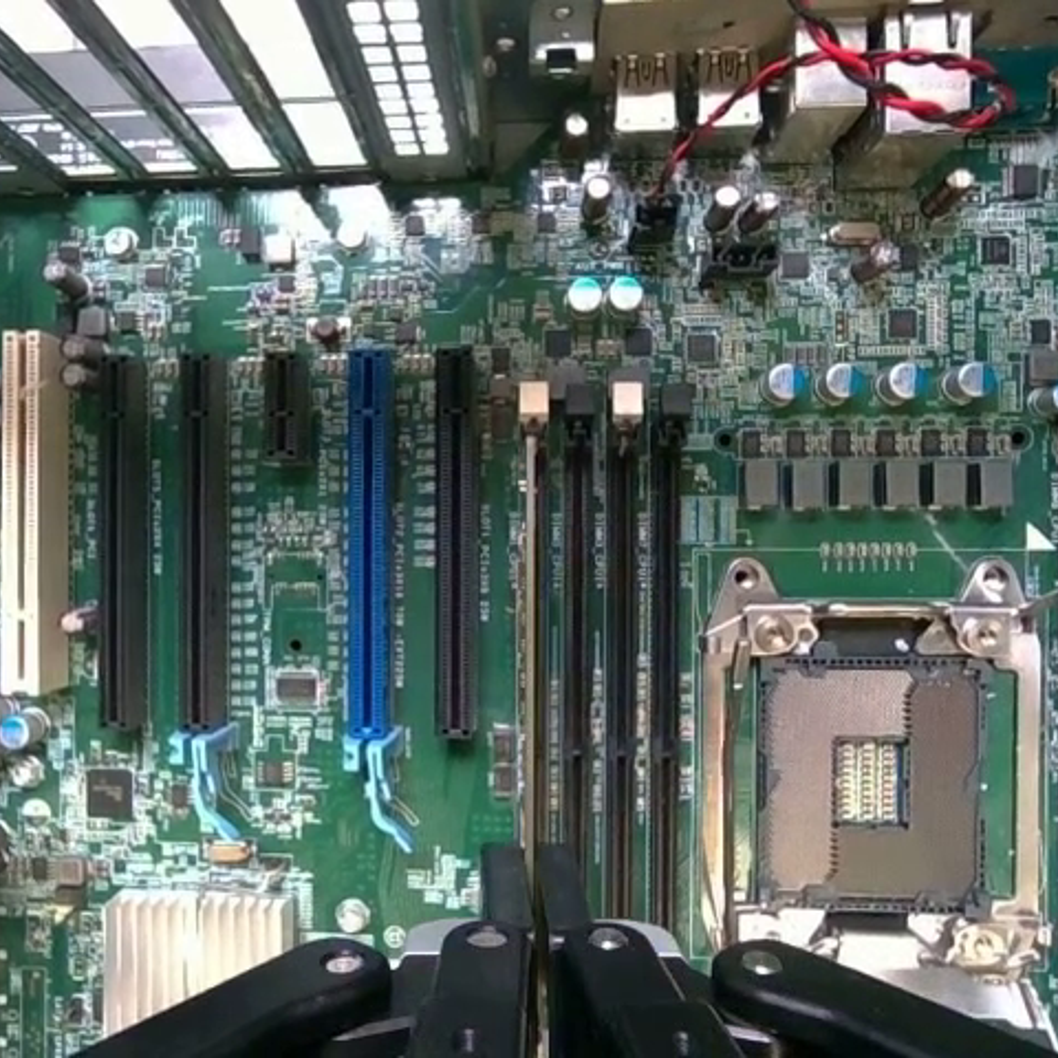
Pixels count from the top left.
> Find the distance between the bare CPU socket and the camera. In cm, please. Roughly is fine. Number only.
20
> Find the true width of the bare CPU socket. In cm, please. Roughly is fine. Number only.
5
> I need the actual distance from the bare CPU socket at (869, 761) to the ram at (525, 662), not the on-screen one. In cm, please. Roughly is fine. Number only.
8
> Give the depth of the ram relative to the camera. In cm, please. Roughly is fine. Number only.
21
